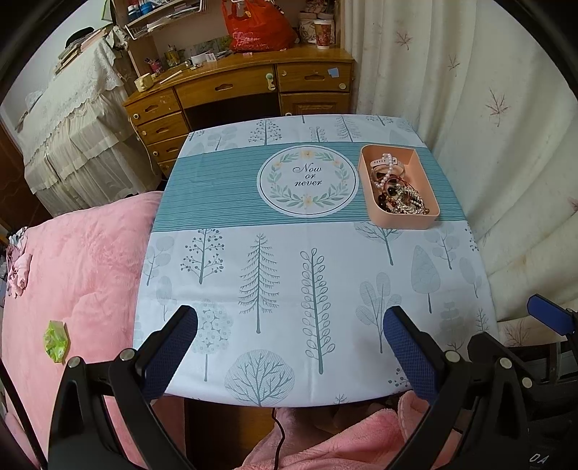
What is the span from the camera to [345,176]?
428mm

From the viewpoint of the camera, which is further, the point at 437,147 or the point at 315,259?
the point at 437,147

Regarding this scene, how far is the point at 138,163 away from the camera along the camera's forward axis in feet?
3.603

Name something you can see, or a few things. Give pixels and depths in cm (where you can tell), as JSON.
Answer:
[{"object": "curtain", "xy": [506, 145]}, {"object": "table", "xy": [275, 275], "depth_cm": 34.4}, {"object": "pink rectangular box", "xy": [400, 220], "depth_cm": 34.1}, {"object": "wooden desk", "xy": [238, 87], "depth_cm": 82.3}, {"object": "pink bed", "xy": [72, 289]}]

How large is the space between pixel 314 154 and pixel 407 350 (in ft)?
1.511

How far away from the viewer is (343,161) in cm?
45.0

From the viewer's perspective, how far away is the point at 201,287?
345 millimetres

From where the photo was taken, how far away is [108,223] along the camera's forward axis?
60.8cm

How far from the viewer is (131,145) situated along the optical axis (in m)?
1.007

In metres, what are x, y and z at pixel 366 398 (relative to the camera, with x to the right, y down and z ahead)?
(0.111, 0.216, 0.244)

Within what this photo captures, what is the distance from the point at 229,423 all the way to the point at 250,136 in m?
1.114

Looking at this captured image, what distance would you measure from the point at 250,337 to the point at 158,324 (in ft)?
0.557

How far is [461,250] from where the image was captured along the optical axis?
33.0 cm

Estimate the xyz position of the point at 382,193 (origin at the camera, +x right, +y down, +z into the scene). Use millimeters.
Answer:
(178, -96, 381)

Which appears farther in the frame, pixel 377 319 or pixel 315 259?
pixel 315 259

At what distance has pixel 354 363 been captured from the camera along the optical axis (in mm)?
271

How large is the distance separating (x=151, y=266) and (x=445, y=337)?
0.536 metres

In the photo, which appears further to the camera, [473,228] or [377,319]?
[473,228]
